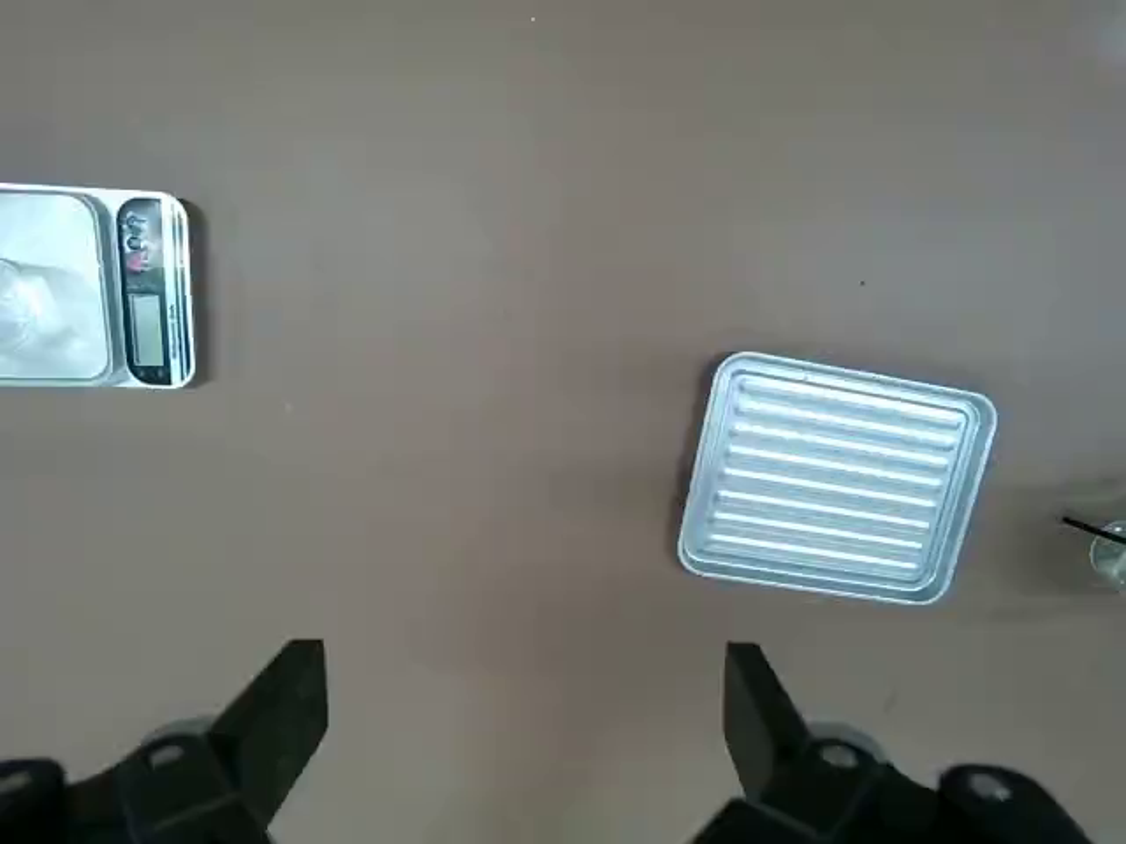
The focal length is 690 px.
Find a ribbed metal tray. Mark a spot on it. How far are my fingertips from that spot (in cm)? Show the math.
Where the fingertips would meet: at (529, 653), depth ~ 15.6 cm
Ribbed metal tray: at (838, 475), depth ~ 59.9 cm
Ahead = object depth - fingertip depth = 59.9 - 15.6 = 44.3 cm
Right of the fingertips ~ 24.8 cm
Down from the fingertips ~ -1.2 cm
Distance = sqrt(ahead**2 + right**2 + down**2) = sqrt(44.3**2 + 24.8**2 + (-1.2)**2) = 50.8 cm
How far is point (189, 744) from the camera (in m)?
0.099
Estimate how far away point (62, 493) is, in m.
0.559
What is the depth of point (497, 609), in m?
0.606
